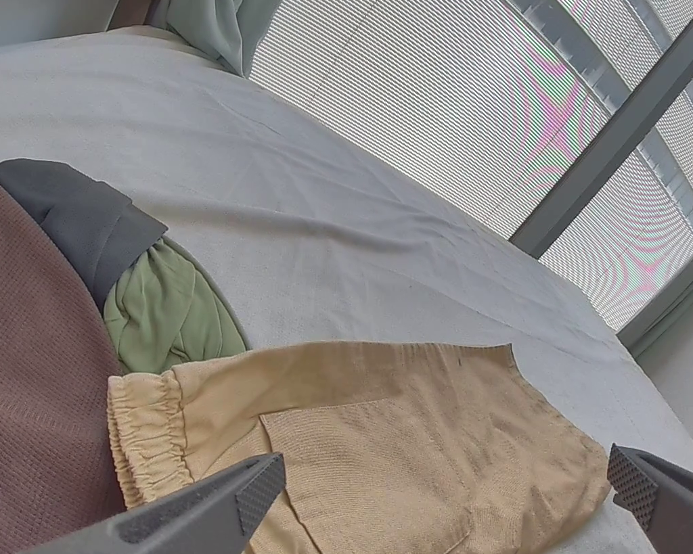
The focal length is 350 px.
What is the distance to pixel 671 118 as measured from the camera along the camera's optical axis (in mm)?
968

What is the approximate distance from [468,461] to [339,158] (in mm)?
739

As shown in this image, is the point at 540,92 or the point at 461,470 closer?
the point at 461,470

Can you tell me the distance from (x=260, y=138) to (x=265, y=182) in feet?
0.607

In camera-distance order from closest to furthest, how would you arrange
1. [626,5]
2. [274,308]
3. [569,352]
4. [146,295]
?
[146,295]
[274,308]
[569,352]
[626,5]

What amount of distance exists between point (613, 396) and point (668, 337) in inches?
57.50

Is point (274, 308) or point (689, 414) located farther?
point (689, 414)

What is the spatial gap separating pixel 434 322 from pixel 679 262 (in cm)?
189.2

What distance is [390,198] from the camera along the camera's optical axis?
81.7 cm

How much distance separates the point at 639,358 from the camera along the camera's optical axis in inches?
60.83

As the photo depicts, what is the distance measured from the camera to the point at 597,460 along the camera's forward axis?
336mm

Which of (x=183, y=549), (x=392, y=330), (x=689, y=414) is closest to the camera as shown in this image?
(x=183, y=549)

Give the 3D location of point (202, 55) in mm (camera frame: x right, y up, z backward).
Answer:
(-414, 581, -852)

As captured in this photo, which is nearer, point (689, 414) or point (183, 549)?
point (183, 549)

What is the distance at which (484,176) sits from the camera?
1255 millimetres

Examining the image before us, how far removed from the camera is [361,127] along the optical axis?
1.130 m

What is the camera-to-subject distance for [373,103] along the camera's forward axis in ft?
3.536

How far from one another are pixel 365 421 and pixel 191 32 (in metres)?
1.043

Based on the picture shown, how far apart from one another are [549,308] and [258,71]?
111.9 cm

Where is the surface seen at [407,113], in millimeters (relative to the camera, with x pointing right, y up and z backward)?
(183, 550, -1099)

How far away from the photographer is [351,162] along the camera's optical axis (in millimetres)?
882

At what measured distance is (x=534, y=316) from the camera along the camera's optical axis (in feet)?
2.351

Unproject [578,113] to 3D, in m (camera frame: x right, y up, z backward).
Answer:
(0.878, 0.667, -1.098)
